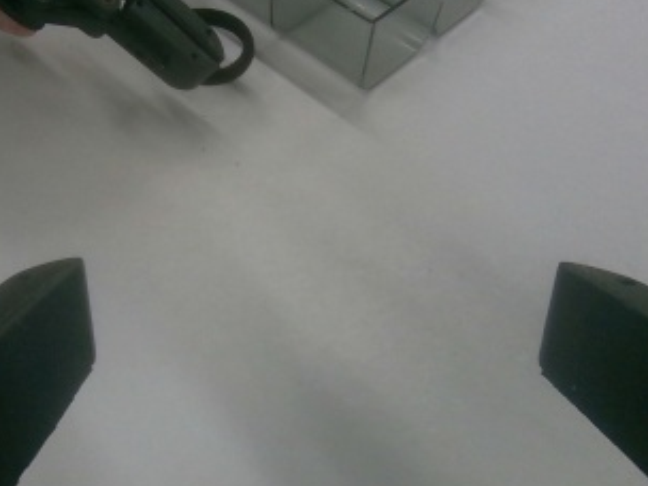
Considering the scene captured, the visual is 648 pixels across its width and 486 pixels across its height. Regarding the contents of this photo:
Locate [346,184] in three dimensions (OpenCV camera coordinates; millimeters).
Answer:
(9, -26, 210)

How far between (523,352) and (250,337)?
0.333 ft

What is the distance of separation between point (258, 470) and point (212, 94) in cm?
17.2

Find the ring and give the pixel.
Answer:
[235,45]

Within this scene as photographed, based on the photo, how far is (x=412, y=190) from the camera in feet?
0.695

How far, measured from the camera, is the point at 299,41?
0.806 feet

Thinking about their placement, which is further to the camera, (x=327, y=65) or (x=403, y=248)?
(x=327, y=65)

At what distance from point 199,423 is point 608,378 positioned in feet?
0.405

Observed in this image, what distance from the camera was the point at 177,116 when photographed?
0.220m

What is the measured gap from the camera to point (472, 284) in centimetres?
19.2

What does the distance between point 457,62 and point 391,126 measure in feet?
0.205

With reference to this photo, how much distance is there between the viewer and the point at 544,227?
209mm

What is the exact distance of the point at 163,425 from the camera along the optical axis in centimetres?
15.3

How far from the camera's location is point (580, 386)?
8.3cm

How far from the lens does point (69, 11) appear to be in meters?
0.162

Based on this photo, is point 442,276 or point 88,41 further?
point 88,41

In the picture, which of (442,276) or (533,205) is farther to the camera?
(533,205)

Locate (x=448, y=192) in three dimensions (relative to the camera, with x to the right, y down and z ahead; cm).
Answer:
(5.5, -2.2, 21.3)
